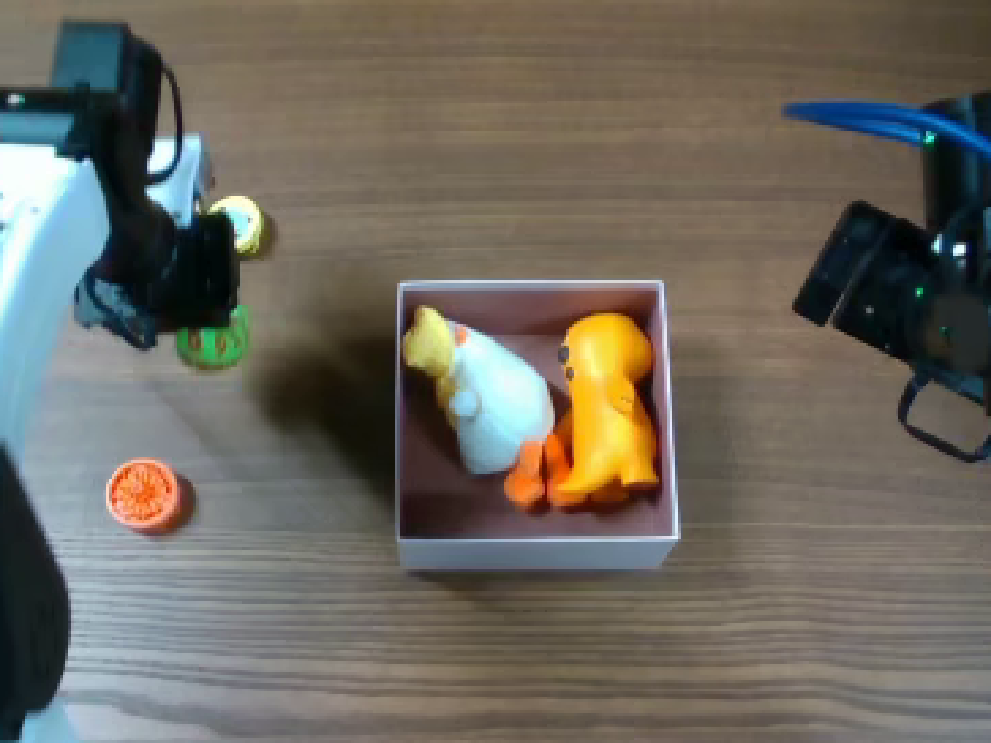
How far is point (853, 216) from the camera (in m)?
0.67
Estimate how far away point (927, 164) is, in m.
0.56
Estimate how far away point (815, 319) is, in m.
0.69
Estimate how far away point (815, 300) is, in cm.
68.6
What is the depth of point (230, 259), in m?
0.77
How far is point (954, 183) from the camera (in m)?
0.55
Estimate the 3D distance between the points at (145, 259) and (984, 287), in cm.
44.9
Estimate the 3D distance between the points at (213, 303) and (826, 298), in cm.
36.2
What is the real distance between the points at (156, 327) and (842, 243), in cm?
41.5
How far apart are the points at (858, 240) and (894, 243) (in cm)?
2.5
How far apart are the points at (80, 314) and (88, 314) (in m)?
0.005
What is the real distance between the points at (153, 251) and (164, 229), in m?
0.02
